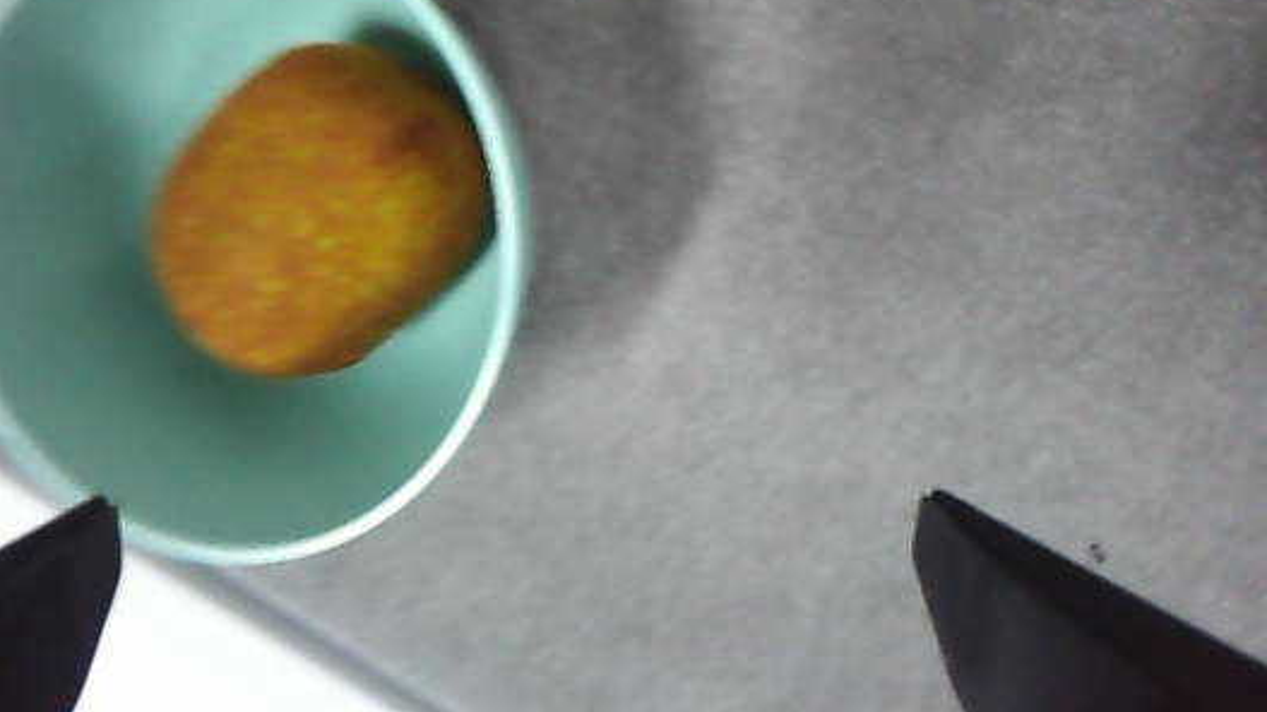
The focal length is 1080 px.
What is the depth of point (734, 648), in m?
0.231
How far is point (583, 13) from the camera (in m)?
0.221
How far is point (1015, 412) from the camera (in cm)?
20.7
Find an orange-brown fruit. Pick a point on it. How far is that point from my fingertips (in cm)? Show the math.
Where the fingertips would meet: pixel (525, 529), depth ≈ 12.3 cm
Orange-brown fruit: pixel (320, 210), depth ≈ 19.6 cm
Forward = object depth − fingertip depth = 19.6 − 12.3 = 7.3 cm
Right of the fingertips ≈ -3.6 cm
Down from the fingertips ≈ -4.0 cm
Total distance = √(forward² + right² + down²) = √(7.3² + (-3.6)² + (-4.0)²) = 9.1 cm
